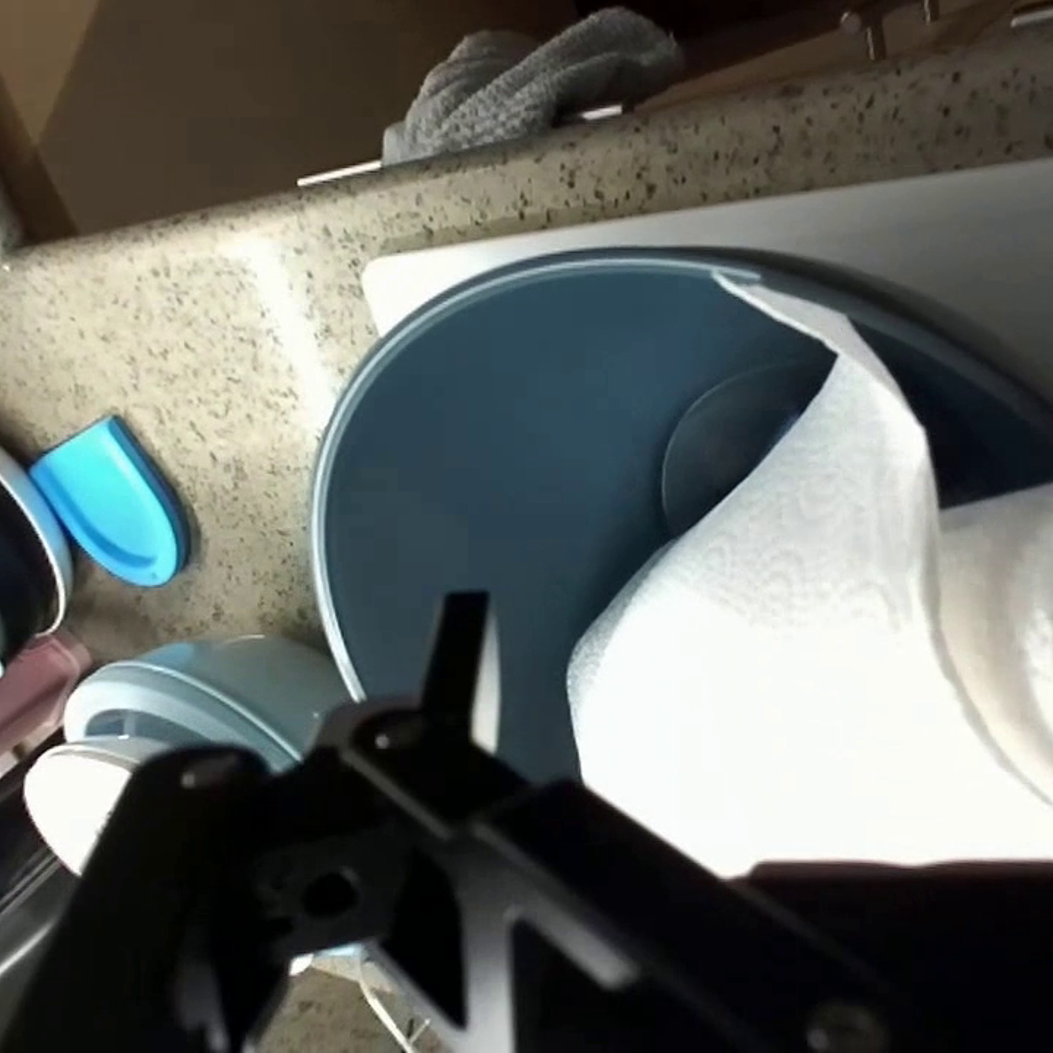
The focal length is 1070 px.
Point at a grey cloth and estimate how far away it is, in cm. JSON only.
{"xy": [509, 82], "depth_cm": 49.7}
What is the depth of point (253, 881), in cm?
10.5
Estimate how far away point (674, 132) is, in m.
0.38
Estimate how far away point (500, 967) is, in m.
0.10
